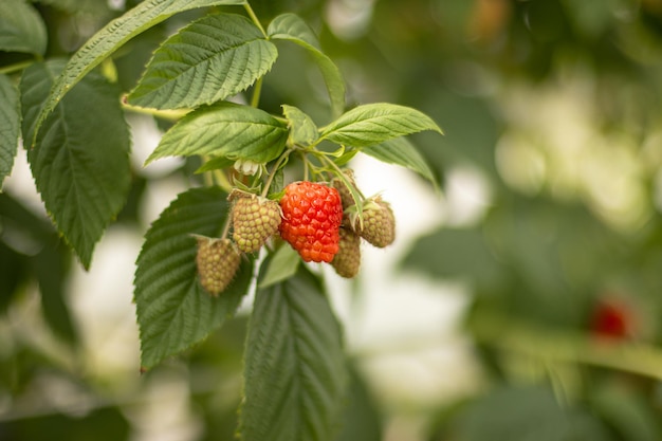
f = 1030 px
Question: quick q: the unripe green raspberry at (x=253, y=220) under 10 cm from the cam?
Answer: no

Question: What's the as-the-crow-flies distance from the berry cluster at (x=300, y=227) to the green leaf at (x=77, y=153)?
Answer: Best guess: 8.5 cm.

Question: Find the depth of the berry cluster.
Answer: Maybe 29.8 cm.

Question: Tell me the distance from the camera to the red raspberry at (x=312, y=220).
Answer: 29.9 cm.

Question: Less than 18 cm between the lens and the green leaf at (x=77, y=153)?
Answer: no

Question: From where this photo was taken, how far away is the spot at pixel (x=238, y=129)?
Answer: Approximately 29.5 cm.

Question: What's the distance from my viewpoint to the spot at pixel (x=63, y=217)?
Answer: That's 32.5 cm.

Question: How far from the camera would you say the spot at pixel (x=165, y=292) is?
Answer: 32.6 cm.

